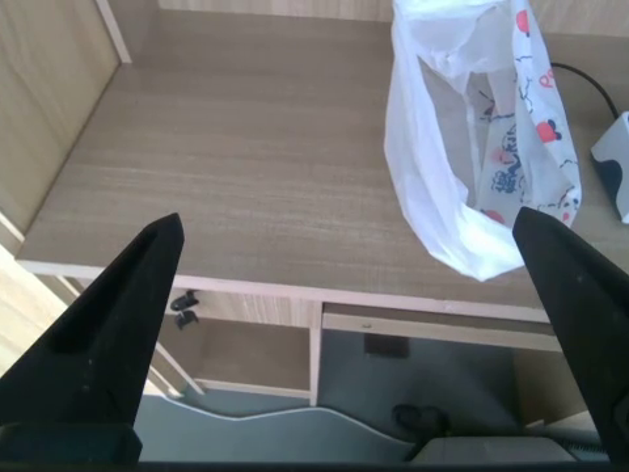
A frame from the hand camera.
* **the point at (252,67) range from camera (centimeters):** 62
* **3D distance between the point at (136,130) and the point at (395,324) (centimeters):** 40
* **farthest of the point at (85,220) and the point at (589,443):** point at (589,443)
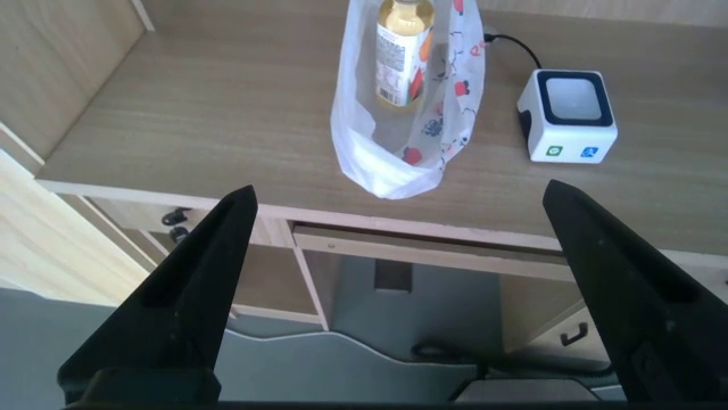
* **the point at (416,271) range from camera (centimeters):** 119
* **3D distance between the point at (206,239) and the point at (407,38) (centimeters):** 42
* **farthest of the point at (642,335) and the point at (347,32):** point at (347,32)
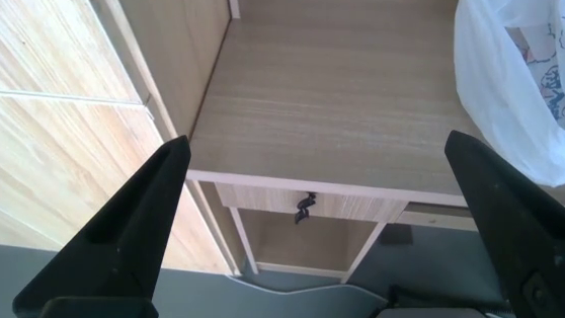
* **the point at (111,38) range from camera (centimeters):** 29
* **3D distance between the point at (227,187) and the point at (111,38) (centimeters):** 28
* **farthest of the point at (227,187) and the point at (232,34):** point at (232,34)
